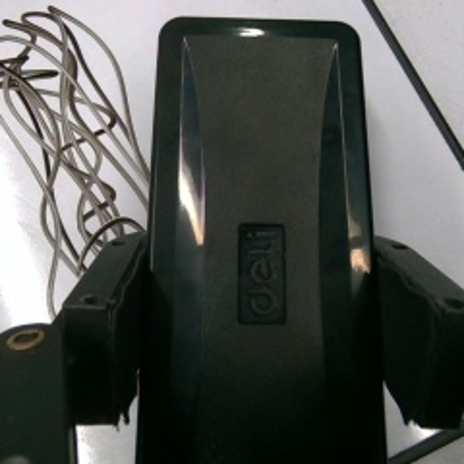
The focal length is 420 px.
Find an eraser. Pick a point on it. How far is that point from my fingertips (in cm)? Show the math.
Where the fingertips would meet: at (243, 256), depth: about 11.2 cm
Eraser: at (256, 240), depth: about 7.9 cm
Ahead = object depth - fingertip depth = 7.9 - 11.2 = -3.3 cm
Right of the fingertips: about 0.0 cm
Down from the fingertips: about -0.5 cm
Total distance = sqrt(ahead^2 + right^2 + down^2) = sqrt((-3.3)^2 + 0.0^2 + (-0.5)^2) = 3.3 cm
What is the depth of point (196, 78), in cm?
8.7
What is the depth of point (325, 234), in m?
0.079
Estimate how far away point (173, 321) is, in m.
0.077
